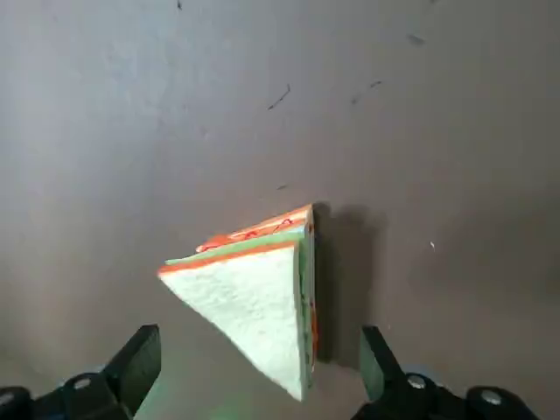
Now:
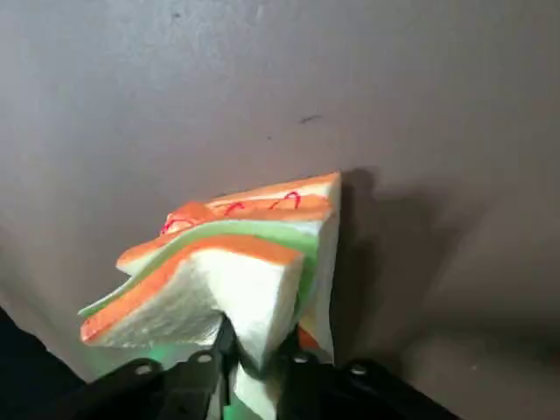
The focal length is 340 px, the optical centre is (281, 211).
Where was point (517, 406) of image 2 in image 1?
[413, 348]
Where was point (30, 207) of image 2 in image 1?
[48, 256]
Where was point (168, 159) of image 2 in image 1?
[189, 212]
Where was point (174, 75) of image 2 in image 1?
[200, 162]
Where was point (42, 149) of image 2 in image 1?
[78, 207]
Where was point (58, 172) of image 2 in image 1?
[88, 225]
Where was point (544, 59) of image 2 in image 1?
[386, 162]
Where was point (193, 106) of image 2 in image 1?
[212, 179]
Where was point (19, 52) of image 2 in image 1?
[79, 142]
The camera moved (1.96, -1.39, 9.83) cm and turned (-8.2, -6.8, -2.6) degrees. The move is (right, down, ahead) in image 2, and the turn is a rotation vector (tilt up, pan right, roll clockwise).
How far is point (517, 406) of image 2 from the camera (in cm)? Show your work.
Match in image 1: (413, 348)
Lens distortion: small
Without the rotation = (413, 348) rotated by (8.2, 6.8, 2.6) degrees = (449, 306)
Disparity in y = 306 - 406 = -100 px
Pixels from centre = 306 - 211 = 95 px
Depth = (focal length * move down - pixels from centre * move ahead) / disparity = (340 * (-1.39) - 95 * 9.83) / (-100) = (-472.6 - 933.85) / (-100) = -1406.45 / (-100) = 14.1 cm
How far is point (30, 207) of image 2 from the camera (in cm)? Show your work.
Match in image 1: (48, 256)
Lens distortion: small
Without the rotation = (48, 256) rotated by (8.2, 6.8, 2.6) degrees = (104, 197)
Disparity in x = 104 - 30 = 74 px
Pixels from centre = 104 - 281 = -177 px
Depth = (focal length * move right - pixels from centre * move ahead) / disparity = (340 * 1.96 - (-177) * 9.83) / 74 = (666.4 - (-1739.91)) / 74 = 2406.31 / 74 = 32.5 cm
